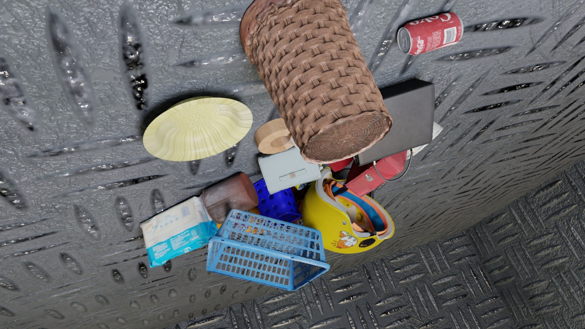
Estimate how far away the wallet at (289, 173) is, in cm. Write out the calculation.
Edge pixels: (265, 182), (319, 165)
Actual span ≈ 12.6 cm
Span in pixels = √((319 − 265)² + (182 − 165)²) = 57 px
Focal length ≈ 420 px
Depth = focal length × actual span ÷ span in pixels = 420 × 12.6 ÷ 57 = 92.8 cm
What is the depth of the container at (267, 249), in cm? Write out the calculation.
Edge pixels: (209, 239), (329, 269)
Actual span ≈ 30.0 cm
Span in pixels = √((329 − 209)² + (269 − 239)²) = 124 px
Depth = focal length × actual span ÷ span in pixels = 420 × 30.0 ÷ 124 = 101.6 cm
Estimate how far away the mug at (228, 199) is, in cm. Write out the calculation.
Edge pixels: (206, 209), (253, 186)
Actual span ≈ 12.7 cm
Span in pixels = √((253 − 206)² + (209 − 186)²) = 52 px
Depth = focal length × actual span ÷ span in pixels = 420 × 12.7 ÷ 52 = 102.6 cm
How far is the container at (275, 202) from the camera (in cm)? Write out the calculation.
Edge pixels: (254, 183), (301, 217)
Actual span ≈ 14.8 cm
Span in pixels = √((301 − 254)² + (217 − 183)²) = 58 px
Depth = focal length × actual span ÷ span in pixels = 420 × 14.8 ÷ 58 = 107.2 cm
